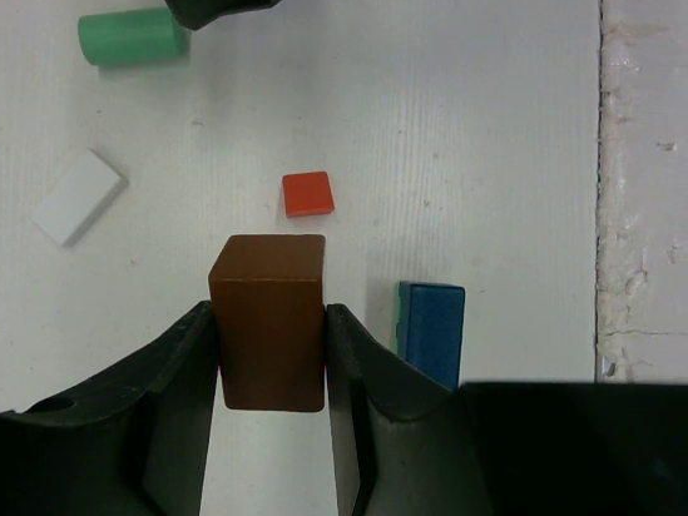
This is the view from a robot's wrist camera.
from the camera's view, the brown block at (266, 277) is, relative to the blue block at (430, 308), on the left.
toward the blue block at (430, 308), the camera-relative depth direction for the brown block at (266, 277): farther
